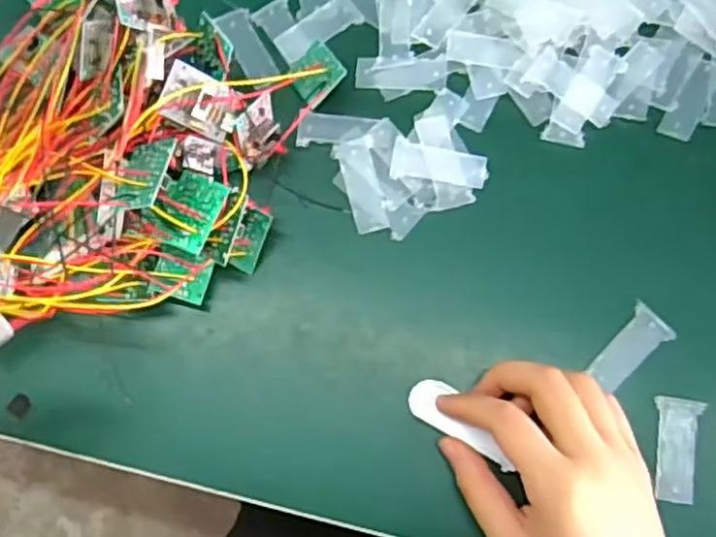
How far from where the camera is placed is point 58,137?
345 millimetres

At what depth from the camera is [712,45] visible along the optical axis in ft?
1.275

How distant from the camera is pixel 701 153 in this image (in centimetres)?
38.4

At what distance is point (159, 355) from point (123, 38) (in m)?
0.155

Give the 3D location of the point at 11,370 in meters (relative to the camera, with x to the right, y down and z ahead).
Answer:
(-0.173, 0.051, 0.368)

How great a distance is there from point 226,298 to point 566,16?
22.8cm

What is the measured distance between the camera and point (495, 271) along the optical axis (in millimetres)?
375

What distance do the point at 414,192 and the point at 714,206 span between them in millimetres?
156

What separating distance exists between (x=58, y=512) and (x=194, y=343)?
833 mm

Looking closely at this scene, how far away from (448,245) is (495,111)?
7.7 cm

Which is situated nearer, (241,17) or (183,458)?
(183,458)

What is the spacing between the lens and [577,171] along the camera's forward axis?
38.5 cm

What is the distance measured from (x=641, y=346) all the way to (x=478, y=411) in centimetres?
9.5

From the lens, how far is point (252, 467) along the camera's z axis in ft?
1.144

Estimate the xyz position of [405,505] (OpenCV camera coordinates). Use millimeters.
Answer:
(22, 109, 339)

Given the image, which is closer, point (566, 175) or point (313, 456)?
point (313, 456)

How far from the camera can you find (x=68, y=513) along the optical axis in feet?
3.477

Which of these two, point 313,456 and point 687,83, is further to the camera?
point 687,83

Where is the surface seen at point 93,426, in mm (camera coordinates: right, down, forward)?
(-129, 78, 361)

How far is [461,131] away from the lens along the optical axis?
386 millimetres

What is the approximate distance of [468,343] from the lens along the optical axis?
36.2 centimetres
